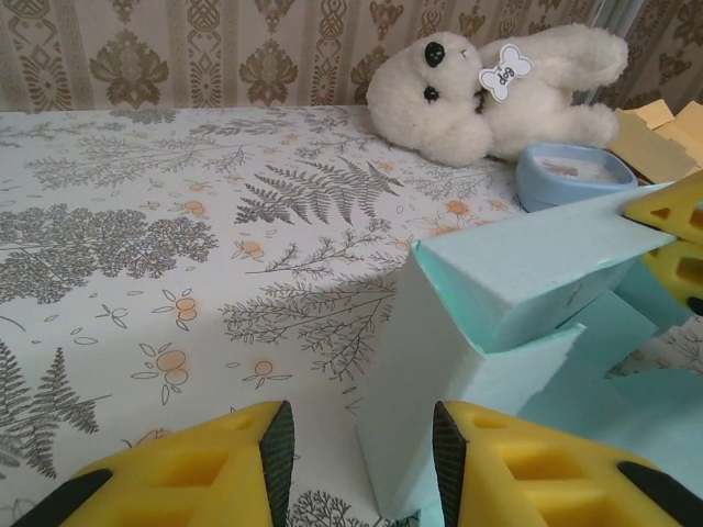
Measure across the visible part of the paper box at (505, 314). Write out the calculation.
Physical span ≈ 13.3 cm
Edge pixels: (359, 420), (634, 222)
Span in pixels = √((634 - 359)² + (420 - 222)²) = 339 px
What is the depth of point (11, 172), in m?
0.29
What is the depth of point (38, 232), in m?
0.25
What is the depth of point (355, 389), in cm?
20.8
